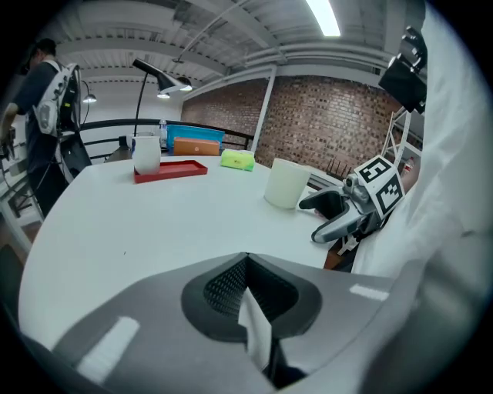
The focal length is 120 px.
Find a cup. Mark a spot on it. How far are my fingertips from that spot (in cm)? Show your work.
Where the fingertips would meet: at (254, 250), depth ≈ 11.0 cm
Cup: at (288, 178), depth ≈ 22.9 cm
Forward = object depth - fingertip depth = 22.9 - 11.0 = 11.9 cm
Right of the fingertips ≈ 7.8 cm
Down from the fingertips ≈ -9.1 cm
Distance = √(forward² + right² + down²) = √(11.9² + 7.8² + (-9.1)²) = 16.9 cm
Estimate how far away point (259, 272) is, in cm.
8.2
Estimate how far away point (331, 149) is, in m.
1.533
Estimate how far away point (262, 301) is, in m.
0.076
